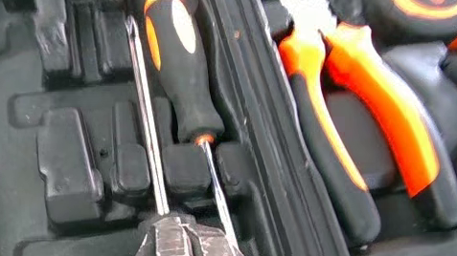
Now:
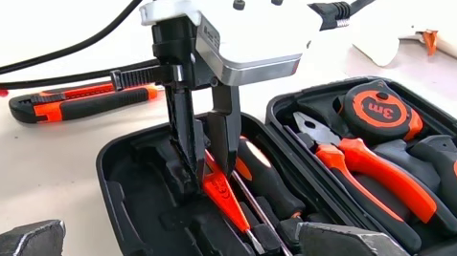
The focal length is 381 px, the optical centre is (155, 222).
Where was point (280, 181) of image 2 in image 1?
[198, 79]
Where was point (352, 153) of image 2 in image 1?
[342, 52]
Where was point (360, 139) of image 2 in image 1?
[368, 31]
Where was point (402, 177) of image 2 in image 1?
[407, 111]
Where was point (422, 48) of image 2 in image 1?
out of view
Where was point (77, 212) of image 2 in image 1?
out of view
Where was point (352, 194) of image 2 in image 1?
[306, 124]
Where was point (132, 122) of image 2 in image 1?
out of view
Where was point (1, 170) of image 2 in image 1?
out of view
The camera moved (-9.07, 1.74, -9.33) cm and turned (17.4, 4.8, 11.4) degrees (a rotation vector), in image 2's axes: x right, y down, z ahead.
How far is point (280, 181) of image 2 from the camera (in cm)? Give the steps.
In image 1: (198, 79)
Lens distortion: small
With the camera's turn undone = (198, 79) rotated by (-17.4, -4.8, -11.4) degrees = (148, 198)
Parallax in x = 148 − 280 = -132 px
Pixels from centre = 148 − 155 = -7 px
Depth = (focal length × move right − pixels from centre × move ahead) ÷ parallax = (381 × (-9.07) − (-7) × (-9.33)) ÷ (-132) = (-3455.67 − 65.31) ÷ (-132) = -3520.98 ÷ (-132) = 26.7 cm
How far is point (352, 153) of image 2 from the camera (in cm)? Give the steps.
In image 1: (342, 52)
Lens distortion: small
With the camera's turn undone = (342, 52) rotated by (-17.4, -4.8, -11.4) degrees = (268, 154)
Parallax in x = 268 − 352 = -84 px
Pixels from centre = 268 − 155 = 113 px
Depth = (focal length × move right − pixels from centre × move ahead) ÷ parallax = (381 × (-9.07) − 113 × (-9.33)) ÷ (-84) = (-3455.67 − (-1054.29)) ÷ (-84) = -2401.38 ÷ (-84) = 28.6 cm
